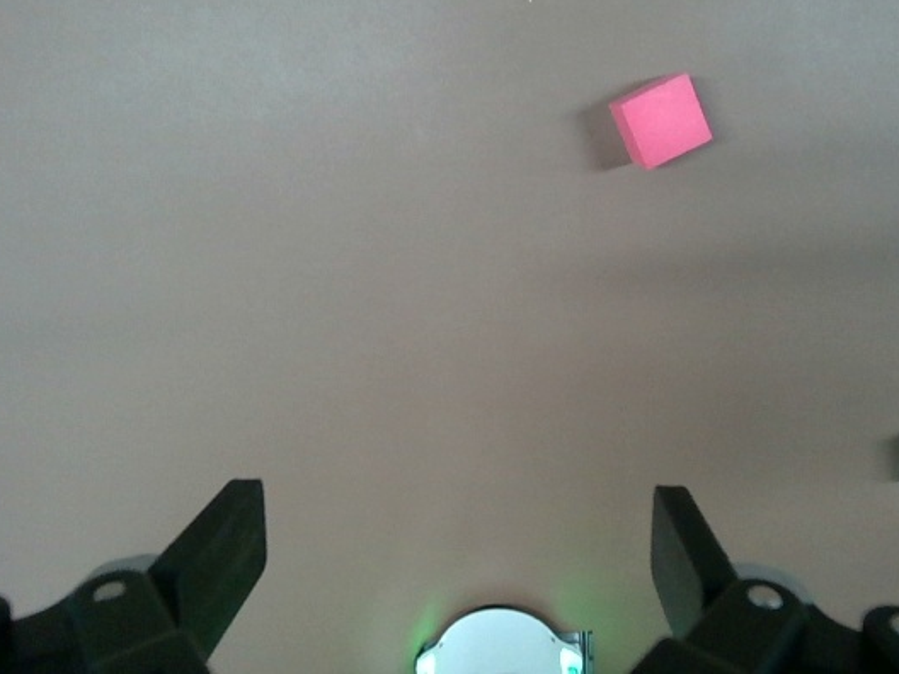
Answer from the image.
Do you know how far the fingertips are from the pink cube at (659, 119)? Reply in plain English. Answer: The straight-line distance between the gripper tips and the pink cube at (659, 119) is 44.2 cm.
